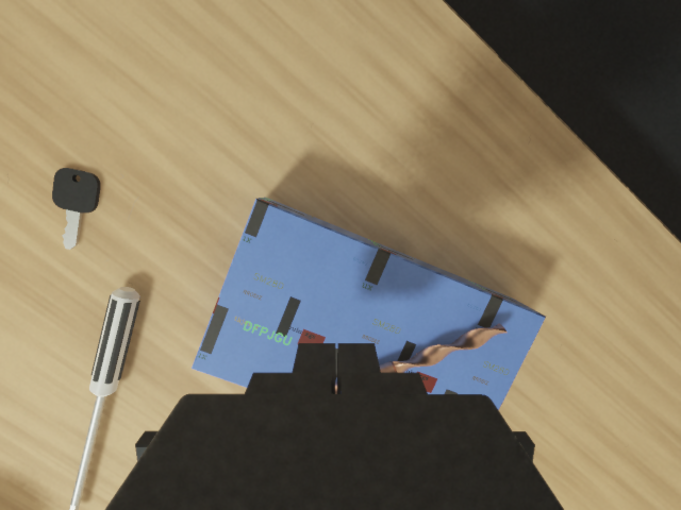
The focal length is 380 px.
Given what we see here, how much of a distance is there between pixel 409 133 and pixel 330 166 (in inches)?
1.79

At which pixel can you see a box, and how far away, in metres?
(354, 302), 0.182 metres

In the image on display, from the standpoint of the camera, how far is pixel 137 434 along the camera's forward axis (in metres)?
0.224

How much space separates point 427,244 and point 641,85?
0.575 feet

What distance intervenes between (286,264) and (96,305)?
0.116m

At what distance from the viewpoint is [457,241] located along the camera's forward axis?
0.216 m

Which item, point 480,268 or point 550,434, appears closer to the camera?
point 480,268

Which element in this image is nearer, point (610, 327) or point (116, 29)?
point (116, 29)

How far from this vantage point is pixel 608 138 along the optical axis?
0.307 metres

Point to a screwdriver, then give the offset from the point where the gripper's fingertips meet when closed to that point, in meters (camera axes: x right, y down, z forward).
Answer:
(108, 370), offset (-0.121, 0.018, 0.055)

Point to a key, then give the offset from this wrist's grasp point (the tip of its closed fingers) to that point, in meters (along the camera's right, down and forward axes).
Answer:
[75,199], offset (-0.135, -0.072, 0.050)

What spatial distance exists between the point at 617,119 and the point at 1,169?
0.390 metres

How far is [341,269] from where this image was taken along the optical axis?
0.179 m

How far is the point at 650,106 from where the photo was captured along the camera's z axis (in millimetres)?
250

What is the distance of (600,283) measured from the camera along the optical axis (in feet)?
0.739

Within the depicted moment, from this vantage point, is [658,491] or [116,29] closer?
[116,29]

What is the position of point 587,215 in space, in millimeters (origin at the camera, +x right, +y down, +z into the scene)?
(141, -23, 218)

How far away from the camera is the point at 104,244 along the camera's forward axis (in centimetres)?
20.5

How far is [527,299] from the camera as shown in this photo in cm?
22.4

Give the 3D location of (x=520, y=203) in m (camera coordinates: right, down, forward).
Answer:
(0.101, -0.029, 0.215)
